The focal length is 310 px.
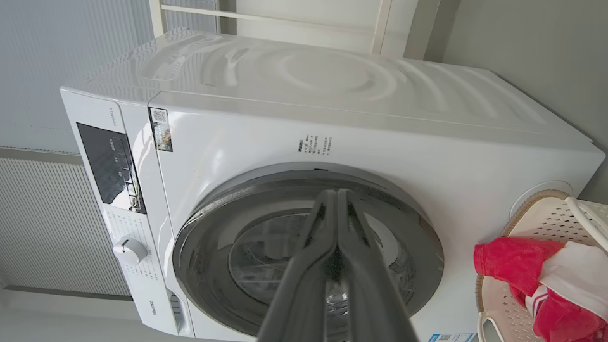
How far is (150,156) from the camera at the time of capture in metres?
0.486

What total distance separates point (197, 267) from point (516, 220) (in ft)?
1.833

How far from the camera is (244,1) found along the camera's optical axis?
4.289ft

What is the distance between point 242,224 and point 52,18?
4.753 ft

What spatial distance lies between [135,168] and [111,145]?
0.152 feet

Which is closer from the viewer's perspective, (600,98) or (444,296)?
(600,98)

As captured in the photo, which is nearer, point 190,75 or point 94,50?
point 190,75

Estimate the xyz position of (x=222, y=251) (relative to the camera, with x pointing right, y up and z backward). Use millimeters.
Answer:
(-150, -146, -574)

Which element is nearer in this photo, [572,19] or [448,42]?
[572,19]

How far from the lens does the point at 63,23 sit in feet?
4.441

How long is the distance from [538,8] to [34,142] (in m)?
2.171

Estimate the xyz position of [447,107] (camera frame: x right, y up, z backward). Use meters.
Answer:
(0.260, 0.117, -0.554)

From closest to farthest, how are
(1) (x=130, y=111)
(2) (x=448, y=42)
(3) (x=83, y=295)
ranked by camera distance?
(1) (x=130, y=111) < (2) (x=448, y=42) < (3) (x=83, y=295)

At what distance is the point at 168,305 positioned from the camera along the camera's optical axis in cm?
71.1

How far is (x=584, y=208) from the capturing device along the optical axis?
37.6 centimetres

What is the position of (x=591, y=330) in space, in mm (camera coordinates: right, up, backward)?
(374, -209, -365)

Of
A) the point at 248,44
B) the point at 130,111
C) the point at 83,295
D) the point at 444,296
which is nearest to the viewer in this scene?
the point at 130,111

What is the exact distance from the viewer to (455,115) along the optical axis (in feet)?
1.695

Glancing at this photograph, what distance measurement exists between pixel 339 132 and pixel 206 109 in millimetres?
189

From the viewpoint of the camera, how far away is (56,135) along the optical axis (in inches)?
64.13

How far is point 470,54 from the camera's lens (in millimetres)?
957

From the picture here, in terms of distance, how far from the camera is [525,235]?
505 mm

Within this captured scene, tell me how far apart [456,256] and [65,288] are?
2545mm
